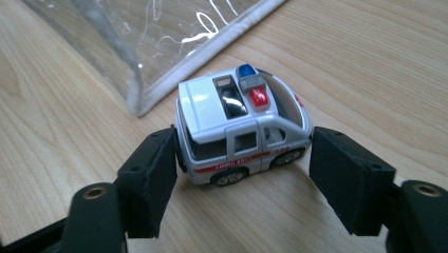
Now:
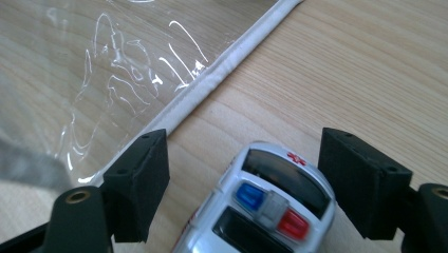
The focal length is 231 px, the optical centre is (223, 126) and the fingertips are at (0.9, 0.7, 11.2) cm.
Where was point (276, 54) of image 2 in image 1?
[292, 14]
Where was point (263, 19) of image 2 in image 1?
out of view
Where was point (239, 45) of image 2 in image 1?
[263, 4]
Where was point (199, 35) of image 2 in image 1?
out of view
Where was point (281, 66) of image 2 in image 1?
[297, 22]
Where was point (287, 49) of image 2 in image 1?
[303, 10]
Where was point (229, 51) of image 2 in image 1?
[255, 8]
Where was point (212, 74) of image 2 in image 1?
[241, 22]
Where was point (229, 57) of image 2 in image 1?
[254, 12]
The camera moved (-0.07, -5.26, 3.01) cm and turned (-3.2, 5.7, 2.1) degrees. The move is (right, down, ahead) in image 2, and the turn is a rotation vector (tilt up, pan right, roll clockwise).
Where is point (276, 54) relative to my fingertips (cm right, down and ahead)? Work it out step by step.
In image 1: (292, 14)
Lens distortion: small
With the camera's turn undone = (292, 14) rotated by (3.2, -5.7, -2.1) degrees = (265, -2)
Parallax in y = -2 - 54 = -56 px
Pixels from centre = -2 - 126 = -128 px
Depth = (focal length * move down - pixels from centre * move ahead) / parallax = (231 * (-5.26) - (-128) * 3.01) / (-56) = (-1215.06 - (-385.28)) / (-56) = -829.78 / (-56) = 14.8 cm
Right of the camera = (x - centre x) * depth / focal length = (276 - 223) * 14.8 / 231 = 3.4 cm
Down from the camera = (y - centre y) * depth / focal length = (54 - 126) * 14.8 / 231 = -4.6 cm
From the fingertips = (right, down, depth) - fingertips = (3.4, -4.6, 14.8) - (0.9, 0.7, 11.2) = (2.5, -5.3, 3.6) cm
Would the fingertips close on that exact spot? no
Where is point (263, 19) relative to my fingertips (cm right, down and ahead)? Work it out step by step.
In image 1: out of view, so can't triangulate
Depth by eye: about 14.9 cm
Right of the camera = (x - centre x) * depth / focal length = (263 - 223) * 14.9 / 231 = 2.6 cm
Down from the camera = (y - centre y) * depth / focal length = (19 - 126) * 14.9 / 231 = -6.9 cm
From the fingertips = (right, down, depth) - fingertips = (2.6, -6.9, 14.9) - (0.9, 0.7, 11.2) = (1.7, -7.6, 3.7) cm
Would the fingertips close on that exact spot? no
